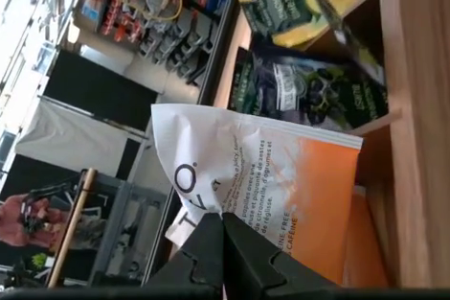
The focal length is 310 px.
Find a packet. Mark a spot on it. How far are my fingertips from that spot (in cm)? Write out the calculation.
Where the fingertips would meet: pixel (221, 229), depth ~ 11.0 cm
Packet: pixel (261, 168), depth ~ 11.2 cm
Forward = object depth - fingertip depth = 11.2 - 11.0 = 0.2 cm
Right of the fingertips ~ 1.5 cm
Down from the fingertips ~ -2.2 cm
Total distance = sqrt(forward**2 + right**2 + down**2) = sqrt(0.2**2 + 1.5**2 + (-2.2)**2) = 2.7 cm
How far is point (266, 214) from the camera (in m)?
0.111
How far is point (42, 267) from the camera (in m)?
2.490
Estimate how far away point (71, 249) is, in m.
2.589
